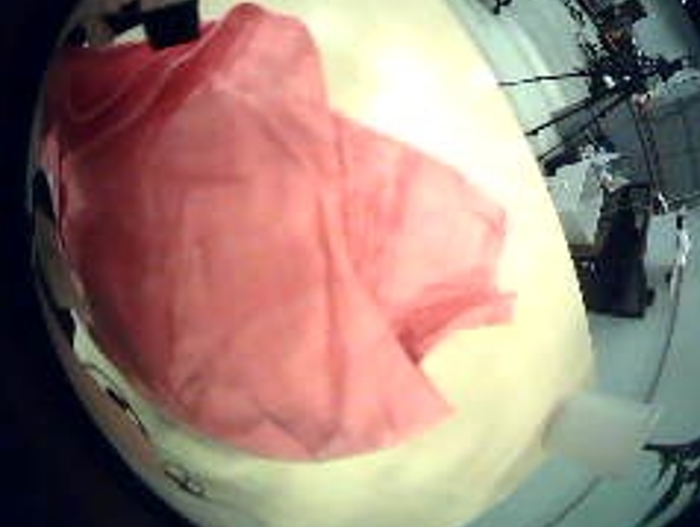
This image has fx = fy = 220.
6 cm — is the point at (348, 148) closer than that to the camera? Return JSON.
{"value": false}
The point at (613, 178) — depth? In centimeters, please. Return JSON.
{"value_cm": 70.0}
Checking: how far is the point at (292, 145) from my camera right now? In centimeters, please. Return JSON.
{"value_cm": 12.5}
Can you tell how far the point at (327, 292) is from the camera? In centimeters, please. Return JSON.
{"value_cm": 12.0}
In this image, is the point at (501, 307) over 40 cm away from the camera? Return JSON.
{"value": false}
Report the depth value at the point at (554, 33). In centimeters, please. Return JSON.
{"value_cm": 90.9}
